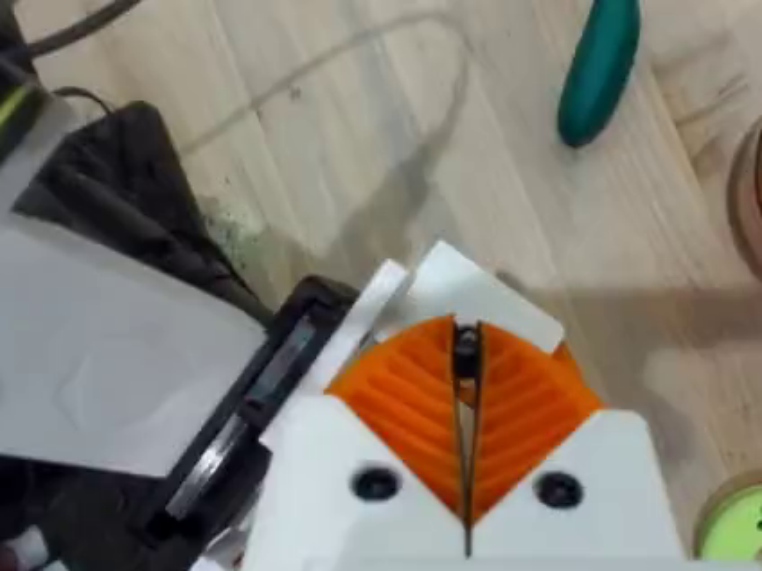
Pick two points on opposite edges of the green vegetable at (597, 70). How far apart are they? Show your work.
True size ≈ 3.1 cm
Edges: (572, 62), (627, 81)
Apparent size = √((627 - 572)² + (81 - 62)²) = 58 px
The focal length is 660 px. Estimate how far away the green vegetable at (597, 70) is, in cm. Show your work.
Distance from the camera = focal length × true size / apparent size = 660 × 3.1 / 58 = 35.3 cm
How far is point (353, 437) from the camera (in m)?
0.126
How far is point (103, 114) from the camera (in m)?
0.427
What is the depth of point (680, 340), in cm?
38.0
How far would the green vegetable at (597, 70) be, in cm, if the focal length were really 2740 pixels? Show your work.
Distance from the camera = focal length × true size / apparent size = 2740 × 3.1 / 58 = 146.4 cm
